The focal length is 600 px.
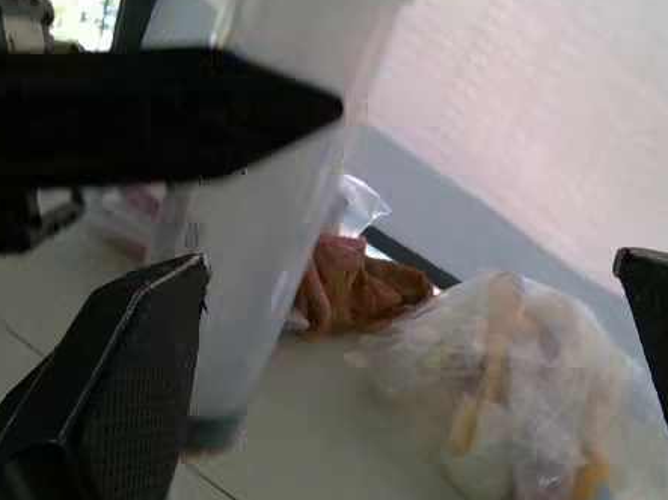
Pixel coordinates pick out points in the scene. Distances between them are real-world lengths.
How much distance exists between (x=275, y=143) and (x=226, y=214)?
0.077 ft

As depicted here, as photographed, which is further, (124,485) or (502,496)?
(502,496)

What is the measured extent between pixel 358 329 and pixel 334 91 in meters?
0.451

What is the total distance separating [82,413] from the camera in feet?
0.201

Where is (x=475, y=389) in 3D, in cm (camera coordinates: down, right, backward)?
(11.1, 11.3, -47.5)

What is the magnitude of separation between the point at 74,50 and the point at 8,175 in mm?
30

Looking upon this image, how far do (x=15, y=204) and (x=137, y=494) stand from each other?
0.305 feet

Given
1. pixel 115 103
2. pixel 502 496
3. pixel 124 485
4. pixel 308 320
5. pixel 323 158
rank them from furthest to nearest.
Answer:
pixel 308 320 → pixel 502 496 → pixel 323 158 → pixel 115 103 → pixel 124 485

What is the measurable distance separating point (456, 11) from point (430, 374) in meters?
0.550

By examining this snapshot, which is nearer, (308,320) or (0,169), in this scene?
(0,169)

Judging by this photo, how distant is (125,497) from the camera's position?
0.225 ft

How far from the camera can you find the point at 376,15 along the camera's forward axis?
148mm

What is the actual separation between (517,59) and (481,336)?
0.441 metres

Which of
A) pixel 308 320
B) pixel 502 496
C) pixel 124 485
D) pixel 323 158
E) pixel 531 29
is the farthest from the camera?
pixel 531 29

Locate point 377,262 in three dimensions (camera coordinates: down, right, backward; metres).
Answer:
(0.013, 0.046, -0.626)

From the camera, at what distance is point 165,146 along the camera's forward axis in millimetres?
129

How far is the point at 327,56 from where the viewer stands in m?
0.145

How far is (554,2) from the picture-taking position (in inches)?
29.83

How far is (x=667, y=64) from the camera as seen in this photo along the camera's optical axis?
2.352 feet

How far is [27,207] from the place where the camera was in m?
0.139

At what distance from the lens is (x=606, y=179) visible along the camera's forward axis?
782 mm

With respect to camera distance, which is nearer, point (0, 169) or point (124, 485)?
point (124, 485)

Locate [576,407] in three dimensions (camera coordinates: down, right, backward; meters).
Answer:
(0.129, 0.199, -0.486)
